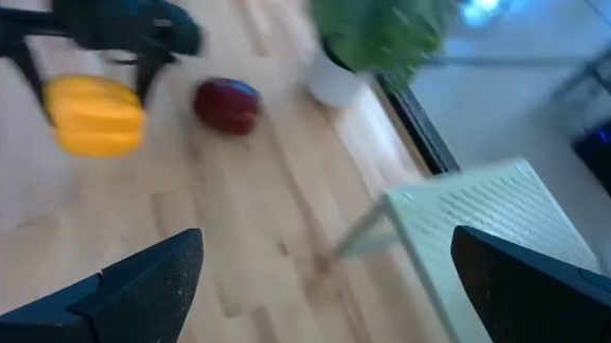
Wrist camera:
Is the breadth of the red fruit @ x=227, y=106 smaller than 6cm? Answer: Nope
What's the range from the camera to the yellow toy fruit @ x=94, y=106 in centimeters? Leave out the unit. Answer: 30.0
